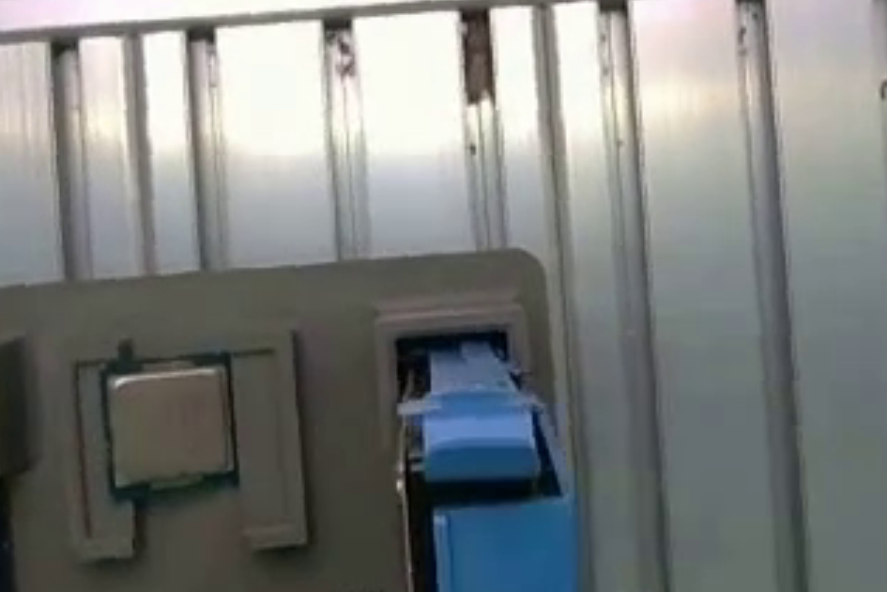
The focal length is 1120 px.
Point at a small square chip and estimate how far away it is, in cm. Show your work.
Position in the image: (173, 427)
Edges: (165, 365), (174, 486)
Apparent span = √((174 − 165)² + (486 − 365)²) = 121 px
Real span ≈ 3.3 cm
Distance = focal length × real span / apparent span = 1120 × 3.3 / 121 = 30.5 cm
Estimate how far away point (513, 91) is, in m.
0.324
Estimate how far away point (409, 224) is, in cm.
32.4
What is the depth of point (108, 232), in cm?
32.5
